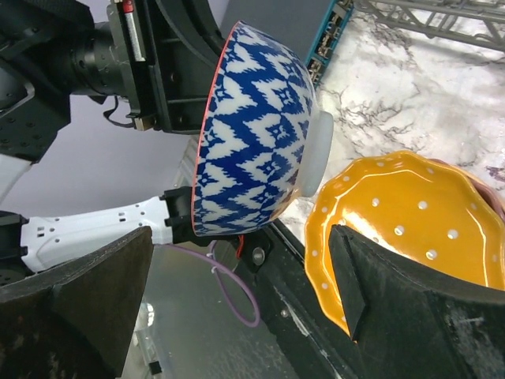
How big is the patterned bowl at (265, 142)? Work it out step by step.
True span: about 8.9 cm
Edge pixels: (247, 231), (284, 45)
Span in pixels = sqrt((284 - 247)^2 + (231 - 45)^2) = 190 px
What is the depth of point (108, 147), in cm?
68.1
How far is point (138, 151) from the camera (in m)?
0.722
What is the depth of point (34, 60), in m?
0.239
